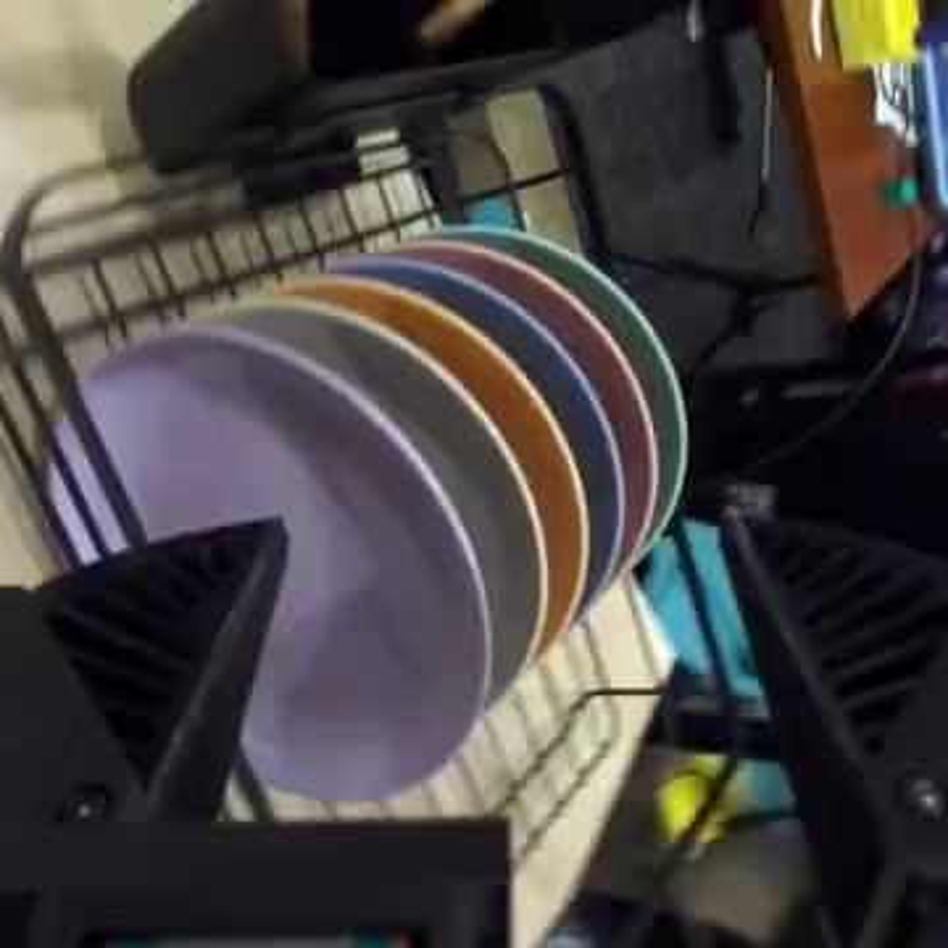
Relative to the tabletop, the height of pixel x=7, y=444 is 0.0in.
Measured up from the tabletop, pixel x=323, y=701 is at 4.6in.
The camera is 14.2in above the tabletop.
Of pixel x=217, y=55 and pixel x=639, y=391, pixel x=639, y=391 is higher.
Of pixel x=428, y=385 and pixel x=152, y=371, pixel x=428, y=385 is higher.
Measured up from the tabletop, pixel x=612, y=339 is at 6.5in.
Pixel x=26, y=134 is 0.0in above the tabletop.
